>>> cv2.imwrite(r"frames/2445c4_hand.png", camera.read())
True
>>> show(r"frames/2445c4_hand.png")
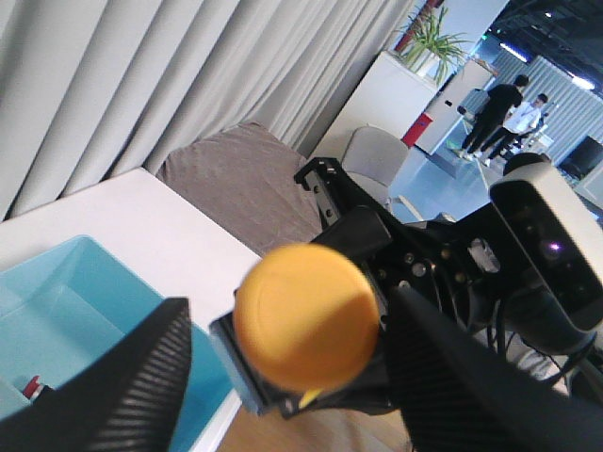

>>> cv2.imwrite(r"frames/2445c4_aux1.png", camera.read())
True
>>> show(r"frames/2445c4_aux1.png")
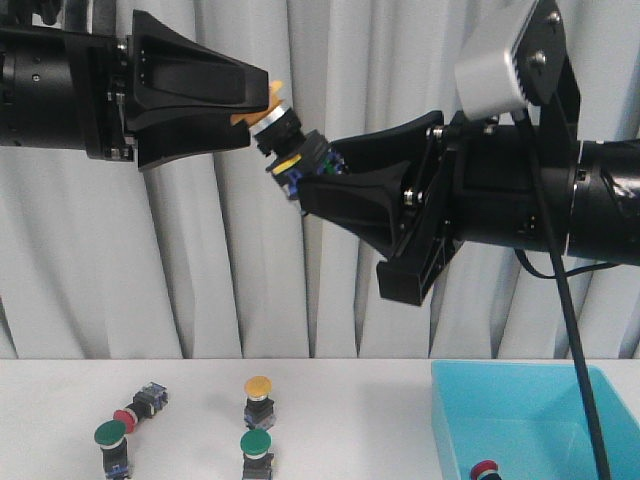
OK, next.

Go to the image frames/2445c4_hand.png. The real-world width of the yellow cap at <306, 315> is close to 37 mm.
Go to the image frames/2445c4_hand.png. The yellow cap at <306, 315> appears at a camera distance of 109 mm.
